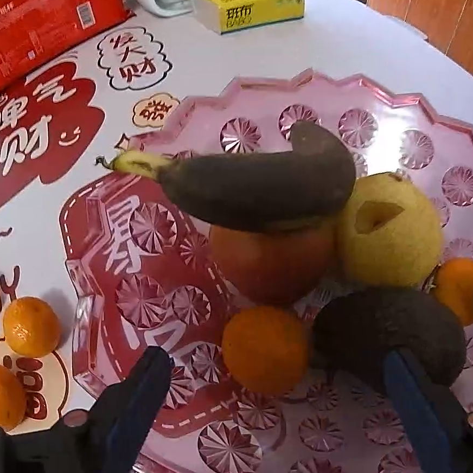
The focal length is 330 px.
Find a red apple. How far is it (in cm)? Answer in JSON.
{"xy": [270, 261], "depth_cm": 15.8}
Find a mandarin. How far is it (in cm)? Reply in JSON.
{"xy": [265, 350], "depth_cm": 14.6}
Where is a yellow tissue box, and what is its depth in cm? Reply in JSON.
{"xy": [249, 0], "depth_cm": 32.8}
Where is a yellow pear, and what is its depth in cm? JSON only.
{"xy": [390, 236], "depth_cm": 16.3}
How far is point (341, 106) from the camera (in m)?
0.214
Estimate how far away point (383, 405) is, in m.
0.162
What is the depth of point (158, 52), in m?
0.340
